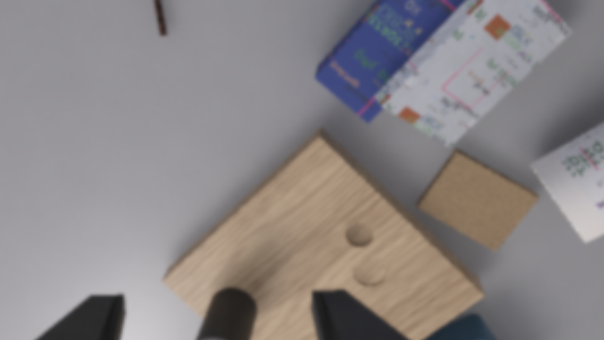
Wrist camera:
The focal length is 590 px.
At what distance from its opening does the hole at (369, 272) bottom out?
3 millimetres
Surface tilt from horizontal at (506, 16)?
36°
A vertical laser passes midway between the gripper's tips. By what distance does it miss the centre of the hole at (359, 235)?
127 millimetres
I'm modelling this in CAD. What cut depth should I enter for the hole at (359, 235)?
7 millimetres
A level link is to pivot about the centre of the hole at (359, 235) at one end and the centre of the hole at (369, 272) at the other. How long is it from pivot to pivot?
30 millimetres
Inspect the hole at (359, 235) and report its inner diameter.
20 millimetres
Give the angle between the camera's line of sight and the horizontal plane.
67°
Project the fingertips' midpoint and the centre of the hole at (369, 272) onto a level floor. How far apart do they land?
157 millimetres
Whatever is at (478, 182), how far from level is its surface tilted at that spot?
0°
